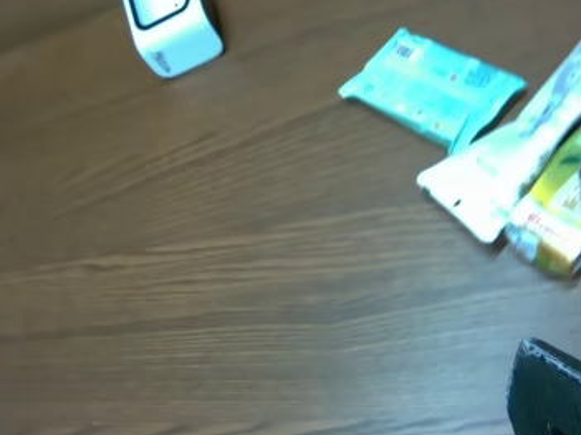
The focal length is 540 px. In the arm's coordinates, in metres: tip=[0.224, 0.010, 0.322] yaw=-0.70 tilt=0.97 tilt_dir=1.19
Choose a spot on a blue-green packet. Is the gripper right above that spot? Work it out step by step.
Blue-green packet: at (422, 81)
Where the gripper would land: (449, 424)
Gap right in the image ≈ 0.022 m (measured in the arm's xy plane; from this camera angle, the point appears left of the landing spot)
Gap up in the image ≈ 0.269 m
Image right, in the arm's axes = (cos(yaw), sin(yaw)) = (cos(-0.70), sin(-0.70)) = (0.765, -0.644)
Image up, in the arm's axes = (-sin(yaw), cos(yaw)) = (0.644, 0.765)
Move = gap right × image right + gap up × image up = 0.022 × (0.765, -0.644) + 0.269 × (0.644, 0.765) = (0.190, 0.192) m
New position = tip + move = (0.224, 0.010) + (0.190, 0.192) = (0.414, 0.202) m
Length of the move = √(0.190² + 0.192²) = 0.270 m
Lined up (within 0.02 m)? 0.270 ≥ 0.02, so no
